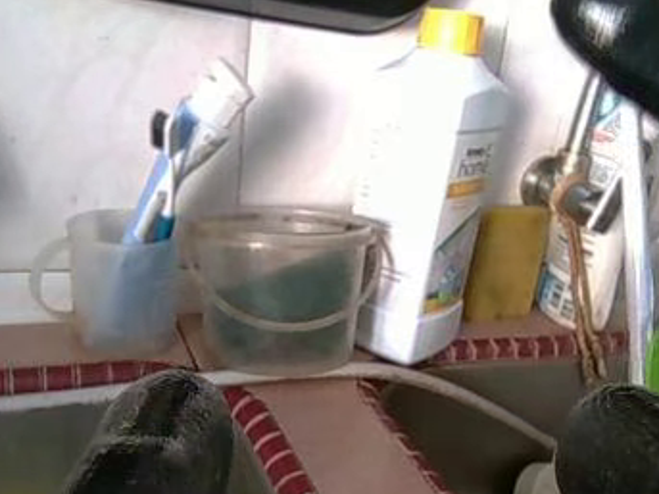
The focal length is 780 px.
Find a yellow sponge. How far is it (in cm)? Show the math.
Position in the image: (512, 247)
Endpoints: (495, 318), (519, 207)
Apparent span = √((519 − 495)² + (318 − 207)²) = 114 px
Physical span ≈ 9.1 cm
Depth = focal length × physical span / apparent span = 780 × 9.1 / 114 = 62.3 cm
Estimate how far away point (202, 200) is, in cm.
53.0
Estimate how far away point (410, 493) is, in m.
0.411
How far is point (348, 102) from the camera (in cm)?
54.3
